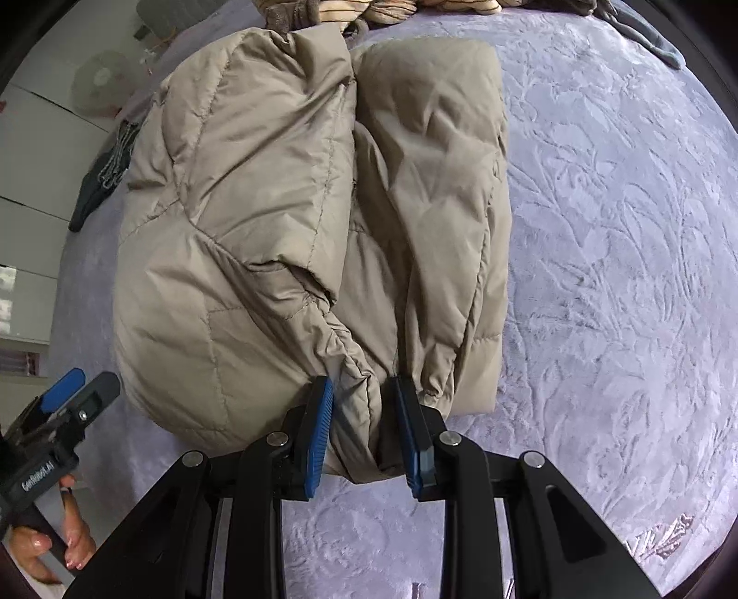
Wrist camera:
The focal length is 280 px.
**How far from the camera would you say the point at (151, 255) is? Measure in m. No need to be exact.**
About 0.12 m

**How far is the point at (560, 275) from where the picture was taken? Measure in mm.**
About 137 mm

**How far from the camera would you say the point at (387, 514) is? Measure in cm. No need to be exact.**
About 14 cm

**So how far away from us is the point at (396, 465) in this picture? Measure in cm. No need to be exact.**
About 10 cm

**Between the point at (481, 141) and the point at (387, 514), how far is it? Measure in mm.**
About 205 mm

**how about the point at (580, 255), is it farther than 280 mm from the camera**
No

